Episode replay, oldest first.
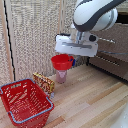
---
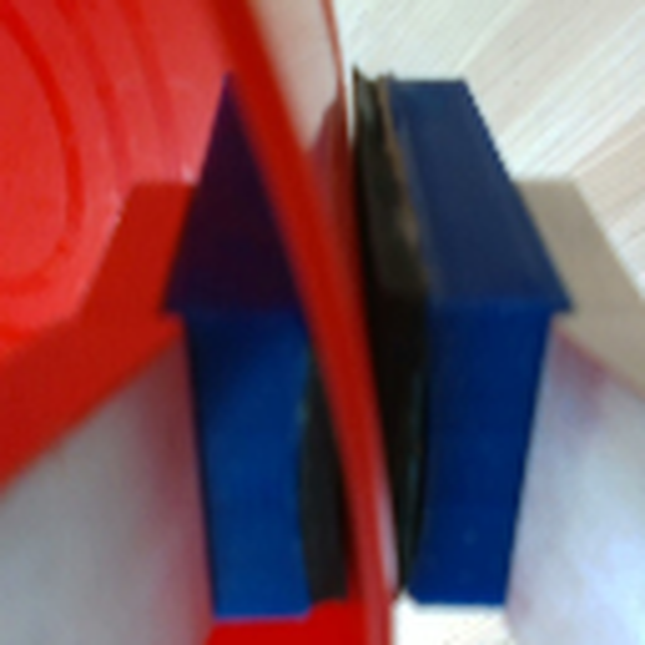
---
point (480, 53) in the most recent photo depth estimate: 285mm
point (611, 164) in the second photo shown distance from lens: 290mm
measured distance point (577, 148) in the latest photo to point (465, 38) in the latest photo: 64mm
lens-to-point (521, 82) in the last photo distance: 285mm
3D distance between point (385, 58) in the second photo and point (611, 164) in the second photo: 111mm
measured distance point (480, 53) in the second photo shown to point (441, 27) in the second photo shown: 20mm
